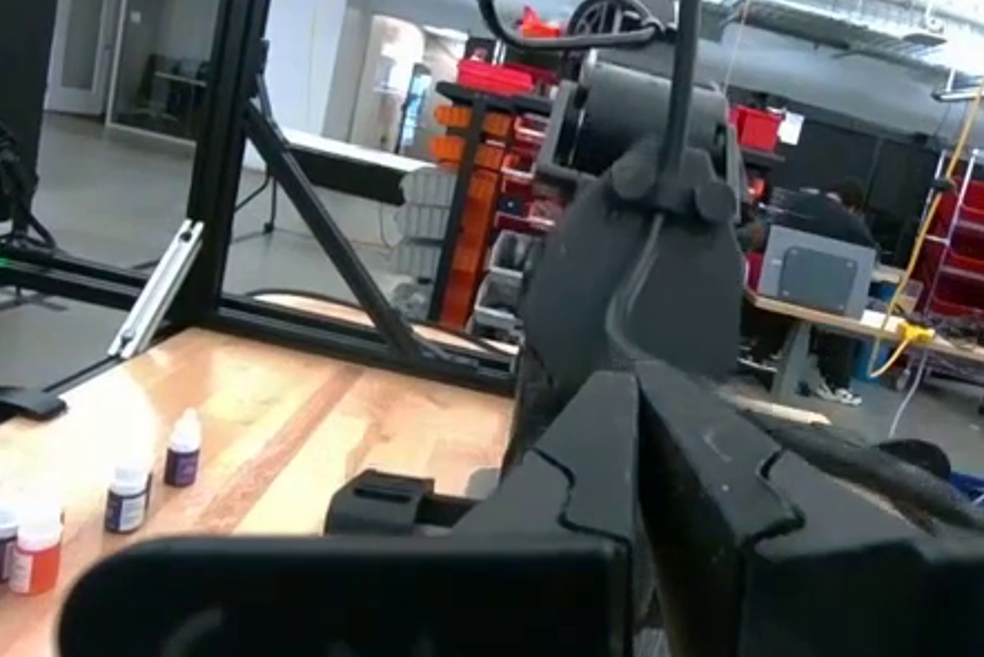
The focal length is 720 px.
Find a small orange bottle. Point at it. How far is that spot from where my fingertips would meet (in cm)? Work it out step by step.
Where the fingertips would meet: pixel (631, 387), depth ≈ 10.9 cm
Small orange bottle: pixel (41, 528), depth ≈ 34.0 cm
Forward = object depth − fingertip depth = 34.0 − 10.9 = 23.1 cm
Right of the fingertips ≈ -25.9 cm
Down from the fingertips ≈ 10.8 cm
Straight-line distance = √(forward² + right² + down²) = √(23.1² + (-25.9)² + 10.8²) = 36.3 cm
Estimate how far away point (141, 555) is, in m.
0.034
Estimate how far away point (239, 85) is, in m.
0.681
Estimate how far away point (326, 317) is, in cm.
79.2
